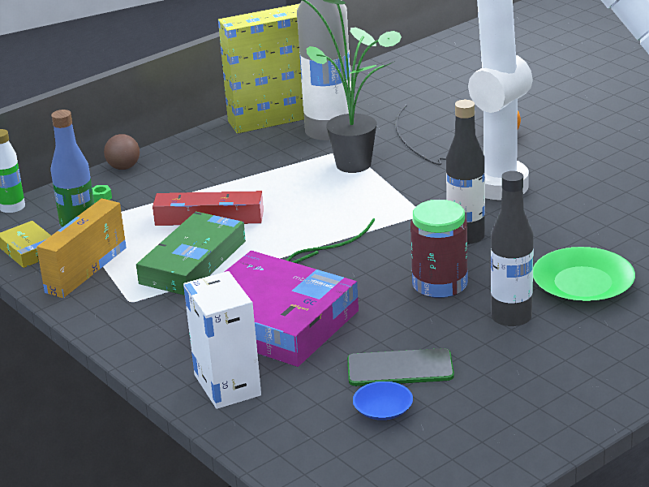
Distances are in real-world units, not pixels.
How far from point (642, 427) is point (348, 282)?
1.592ft

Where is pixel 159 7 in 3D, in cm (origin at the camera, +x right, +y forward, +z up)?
(-63.0, 585.8, 90.0)

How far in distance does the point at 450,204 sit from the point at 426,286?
12.8 centimetres

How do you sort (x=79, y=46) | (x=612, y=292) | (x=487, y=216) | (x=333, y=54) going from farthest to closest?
(x=79, y=46) → (x=333, y=54) → (x=487, y=216) → (x=612, y=292)

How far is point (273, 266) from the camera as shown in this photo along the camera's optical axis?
7.541 feet

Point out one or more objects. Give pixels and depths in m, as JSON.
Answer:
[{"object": "box", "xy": [261, 68], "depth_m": 2.762}]

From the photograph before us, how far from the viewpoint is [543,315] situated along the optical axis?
2.242 m

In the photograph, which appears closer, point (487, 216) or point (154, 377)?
point (154, 377)

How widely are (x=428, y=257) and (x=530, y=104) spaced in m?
0.690

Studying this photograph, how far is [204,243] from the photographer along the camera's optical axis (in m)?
2.398

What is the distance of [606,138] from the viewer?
271.1cm

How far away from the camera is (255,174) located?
2.665 metres

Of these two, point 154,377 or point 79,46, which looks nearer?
point 154,377

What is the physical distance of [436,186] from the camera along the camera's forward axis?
2.595 m

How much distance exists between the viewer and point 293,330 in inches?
84.56

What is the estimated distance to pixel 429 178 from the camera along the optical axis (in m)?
2.619

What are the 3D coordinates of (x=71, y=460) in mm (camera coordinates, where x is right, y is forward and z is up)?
(-506, 3072, -435)

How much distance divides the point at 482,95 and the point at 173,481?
4.093ft
